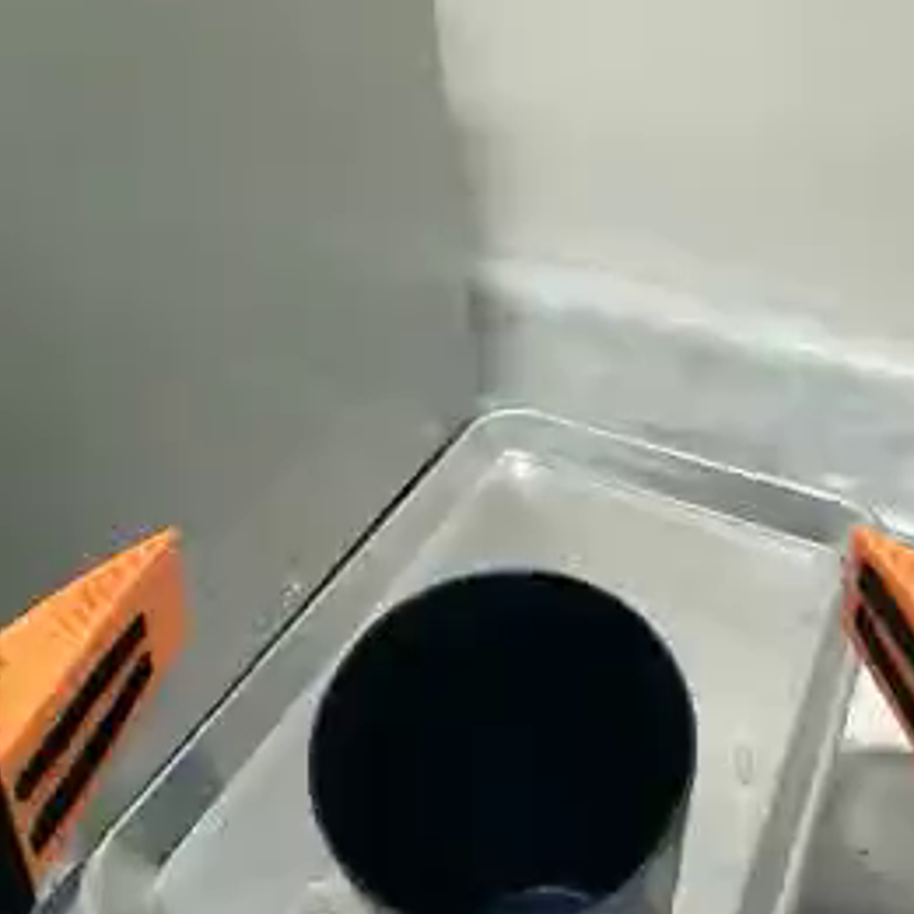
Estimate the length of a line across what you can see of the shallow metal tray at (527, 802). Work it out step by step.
Real size ≈ 23.8 cm
Endpoints: (223, 706), (794, 887)
Size in the image = √((794 - 223)² + (887 - 706)²) = 599 px
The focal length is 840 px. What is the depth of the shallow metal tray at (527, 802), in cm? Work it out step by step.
Depth = focal length × real size / size in the image = 840 × 23.8 / 599 = 33.4 cm
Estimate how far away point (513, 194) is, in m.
0.50
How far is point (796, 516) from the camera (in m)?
0.44
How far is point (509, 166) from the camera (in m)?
0.49
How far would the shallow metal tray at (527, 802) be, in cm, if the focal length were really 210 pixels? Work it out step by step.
Depth = focal length × real size / size in the image = 210 × 23.8 / 599 = 8.3 cm
